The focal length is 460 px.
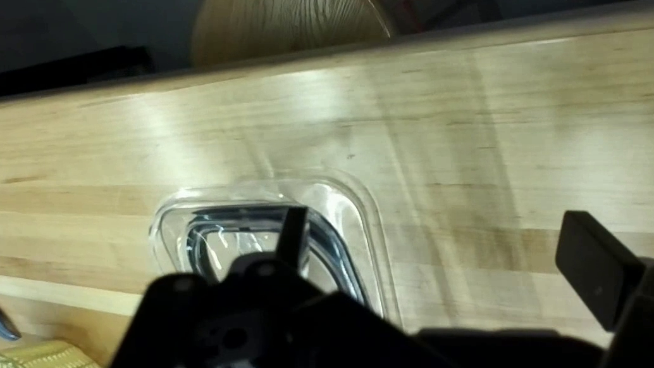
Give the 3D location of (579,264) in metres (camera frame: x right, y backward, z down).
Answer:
(0.081, -0.144, 0.026)

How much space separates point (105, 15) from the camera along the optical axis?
63.28 inches

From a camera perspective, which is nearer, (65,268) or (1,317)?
(65,268)

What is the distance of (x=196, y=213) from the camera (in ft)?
1.091

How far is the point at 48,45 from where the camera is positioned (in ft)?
5.877

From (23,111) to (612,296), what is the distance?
40.4 cm

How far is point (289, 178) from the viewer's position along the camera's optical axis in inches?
11.23

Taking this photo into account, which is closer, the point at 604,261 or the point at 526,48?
the point at 604,261

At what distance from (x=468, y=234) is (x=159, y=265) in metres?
0.250

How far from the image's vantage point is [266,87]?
26.5 centimetres

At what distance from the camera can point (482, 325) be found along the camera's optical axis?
0.882 feet

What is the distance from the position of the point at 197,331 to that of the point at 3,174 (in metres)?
0.409

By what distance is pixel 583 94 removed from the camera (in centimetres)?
19.5

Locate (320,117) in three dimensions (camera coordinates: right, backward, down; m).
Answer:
(-0.004, -0.257, -0.037)

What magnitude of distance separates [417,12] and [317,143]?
95.5 cm

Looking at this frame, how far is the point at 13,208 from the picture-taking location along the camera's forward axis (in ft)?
1.427

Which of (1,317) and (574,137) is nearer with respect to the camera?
(574,137)
